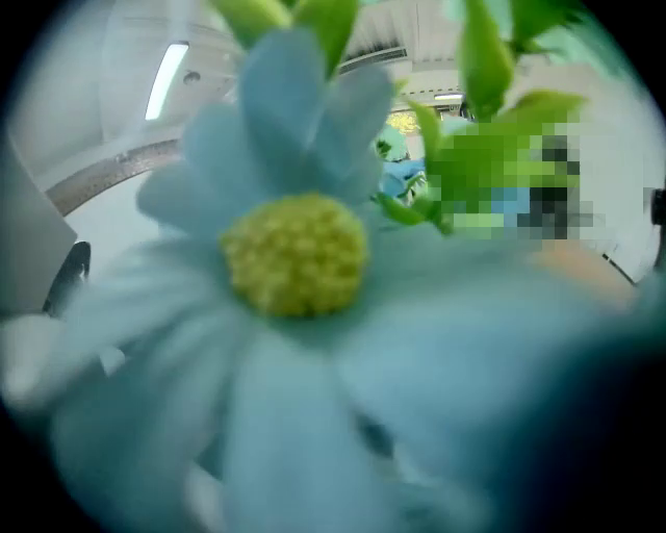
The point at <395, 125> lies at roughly 374.1 cm from the camera.
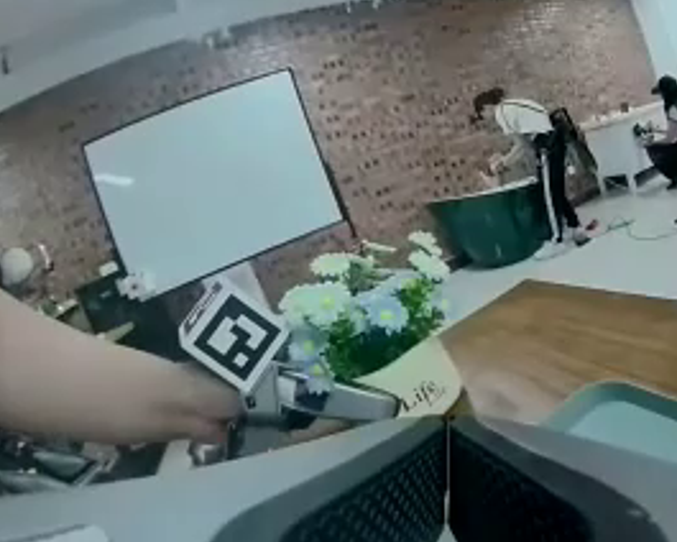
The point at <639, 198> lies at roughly 277.5 cm from the camera.
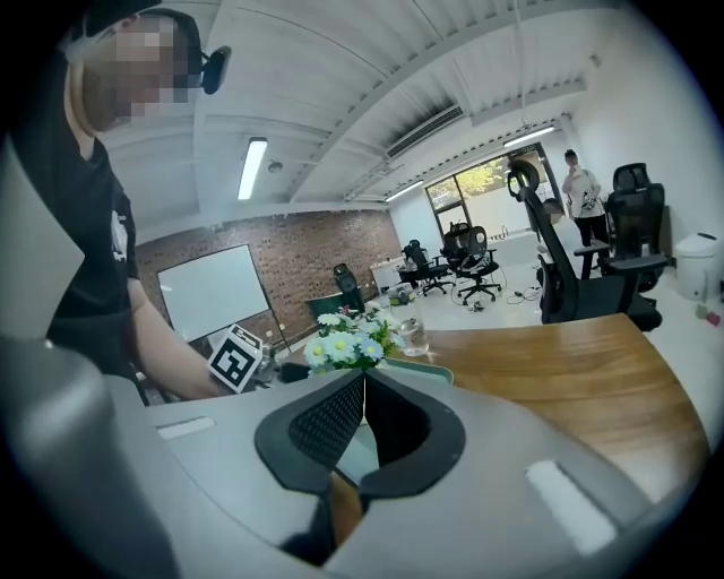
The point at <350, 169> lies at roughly 315.5 cm from the camera.
